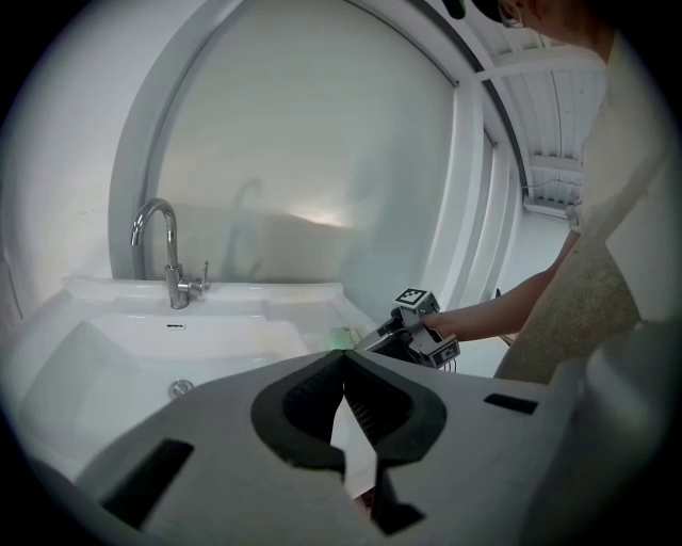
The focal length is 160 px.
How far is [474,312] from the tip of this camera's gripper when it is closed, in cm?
25.6

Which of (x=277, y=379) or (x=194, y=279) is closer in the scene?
(x=277, y=379)

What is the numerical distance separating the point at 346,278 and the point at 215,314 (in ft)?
1.83

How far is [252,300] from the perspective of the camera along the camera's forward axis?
0.43 m

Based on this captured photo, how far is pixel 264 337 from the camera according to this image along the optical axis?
38.2cm

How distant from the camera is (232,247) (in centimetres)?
50.1

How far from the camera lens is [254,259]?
550 millimetres

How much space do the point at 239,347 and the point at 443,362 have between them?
0.45 m

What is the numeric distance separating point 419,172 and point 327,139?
0.57m

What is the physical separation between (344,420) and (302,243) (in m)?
0.57

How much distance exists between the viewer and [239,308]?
0.38 meters

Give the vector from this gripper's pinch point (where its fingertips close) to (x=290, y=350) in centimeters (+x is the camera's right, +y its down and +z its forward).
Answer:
(-13.7, 14.9, 26.9)

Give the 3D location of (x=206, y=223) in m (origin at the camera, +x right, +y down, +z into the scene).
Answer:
(-0.450, -0.162, 0.434)

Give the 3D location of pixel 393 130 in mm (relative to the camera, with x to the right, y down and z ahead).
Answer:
(269, -713, 633)

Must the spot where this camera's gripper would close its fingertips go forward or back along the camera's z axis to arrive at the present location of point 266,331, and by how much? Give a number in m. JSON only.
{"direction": "forward", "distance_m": 0.274}

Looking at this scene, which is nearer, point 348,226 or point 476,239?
point 348,226

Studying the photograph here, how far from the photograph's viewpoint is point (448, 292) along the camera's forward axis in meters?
1.05

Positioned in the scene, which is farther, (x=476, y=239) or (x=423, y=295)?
(x=476, y=239)

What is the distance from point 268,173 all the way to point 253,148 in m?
0.10

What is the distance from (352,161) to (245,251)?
55.9 cm

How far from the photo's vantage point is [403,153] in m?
0.70

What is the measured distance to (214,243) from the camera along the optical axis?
1.532 feet

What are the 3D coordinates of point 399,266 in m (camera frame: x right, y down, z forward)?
(0.350, -0.034, 0.926)

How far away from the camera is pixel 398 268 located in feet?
3.05

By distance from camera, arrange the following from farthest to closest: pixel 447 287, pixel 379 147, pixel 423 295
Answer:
pixel 447 287 → pixel 379 147 → pixel 423 295

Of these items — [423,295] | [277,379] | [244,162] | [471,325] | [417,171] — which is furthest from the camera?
[417,171]

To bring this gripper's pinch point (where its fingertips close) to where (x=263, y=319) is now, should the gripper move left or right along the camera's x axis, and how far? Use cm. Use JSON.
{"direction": "left", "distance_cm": 20.6}
